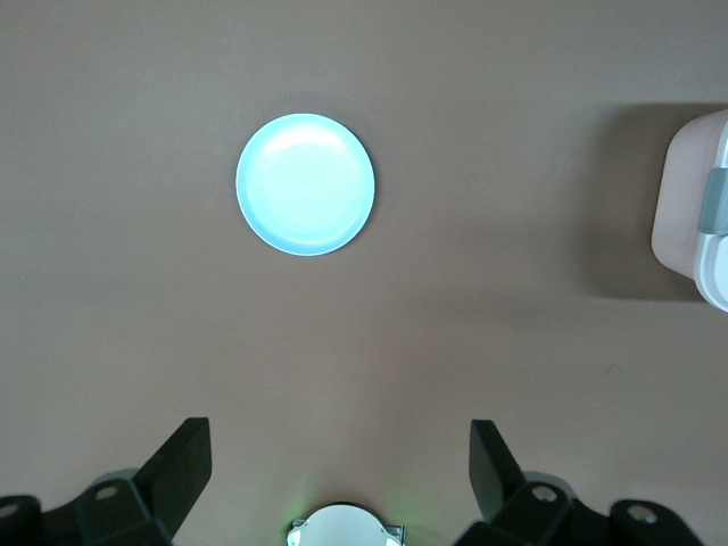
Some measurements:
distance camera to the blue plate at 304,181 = 592 mm
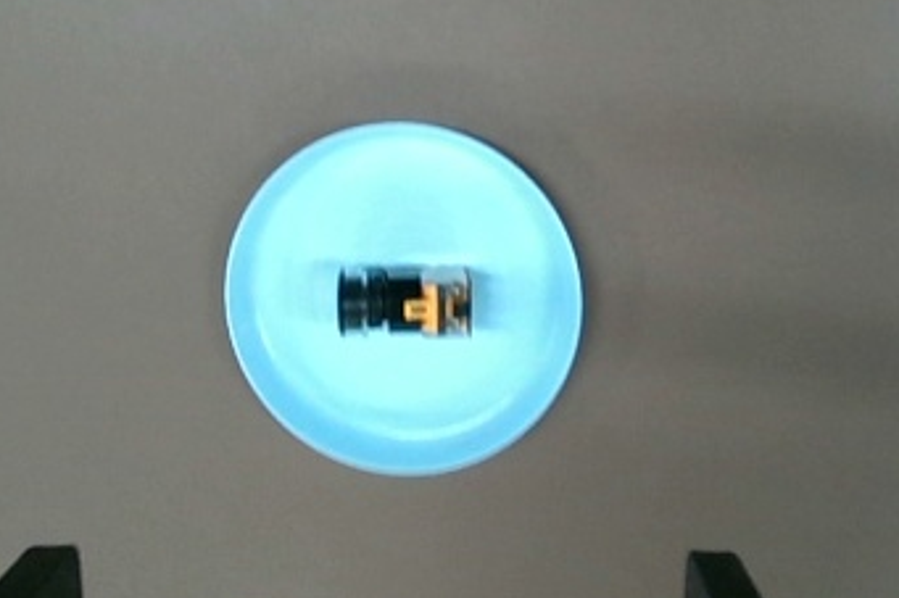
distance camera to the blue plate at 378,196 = 530 mm
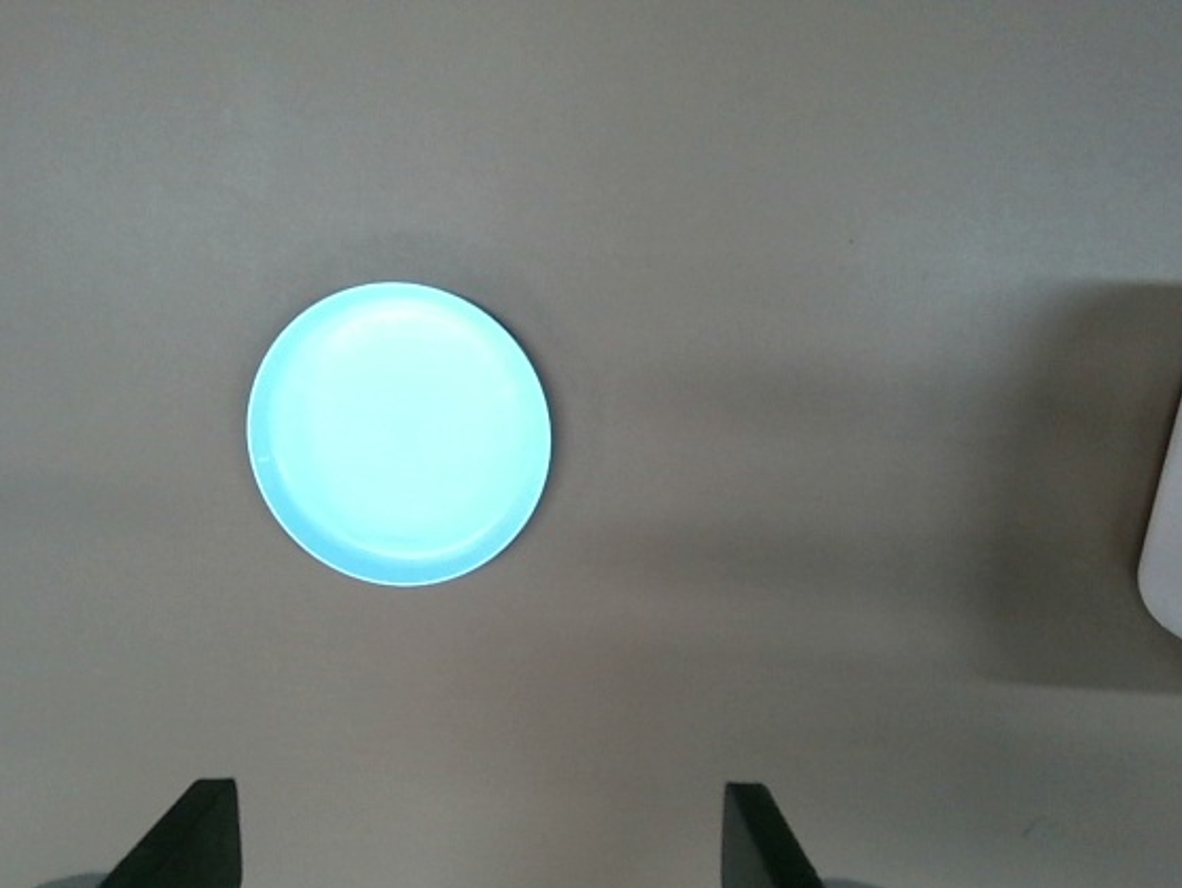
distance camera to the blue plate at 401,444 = 509 mm
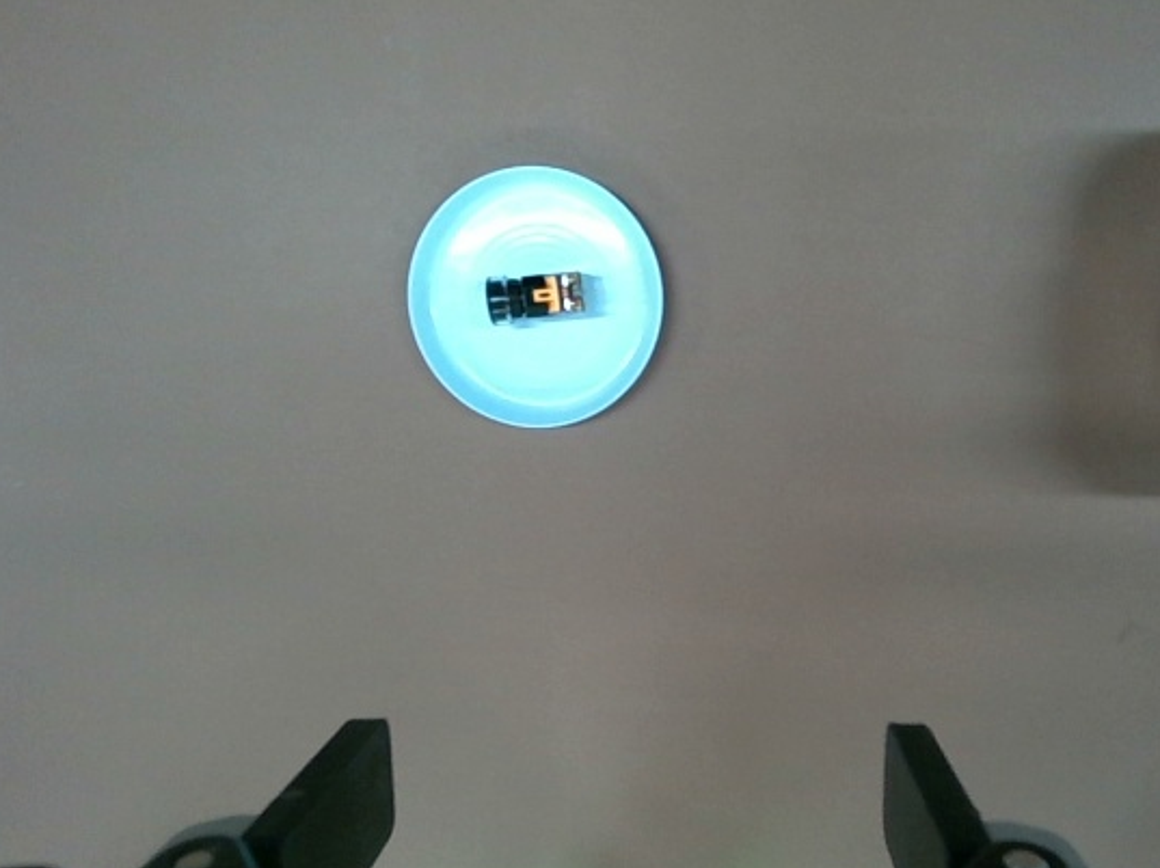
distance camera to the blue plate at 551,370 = 619 mm
